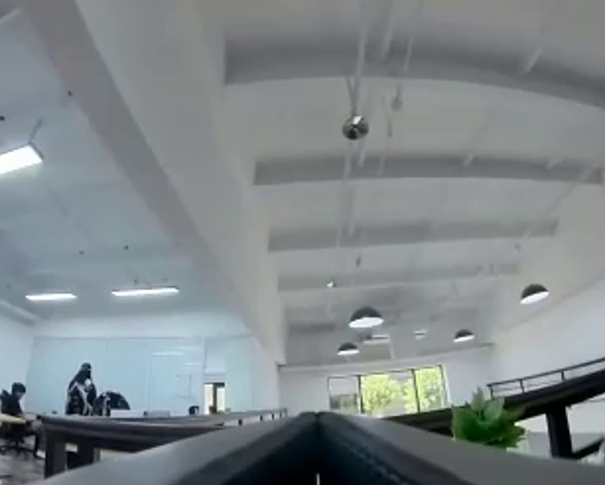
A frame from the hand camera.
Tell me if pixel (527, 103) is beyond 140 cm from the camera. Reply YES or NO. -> YES
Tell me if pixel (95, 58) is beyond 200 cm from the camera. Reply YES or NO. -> NO
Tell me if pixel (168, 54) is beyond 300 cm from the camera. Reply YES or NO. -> NO
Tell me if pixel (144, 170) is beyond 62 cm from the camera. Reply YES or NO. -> YES
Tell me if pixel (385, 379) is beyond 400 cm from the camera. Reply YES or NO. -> YES
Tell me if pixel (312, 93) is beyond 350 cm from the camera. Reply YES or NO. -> NO
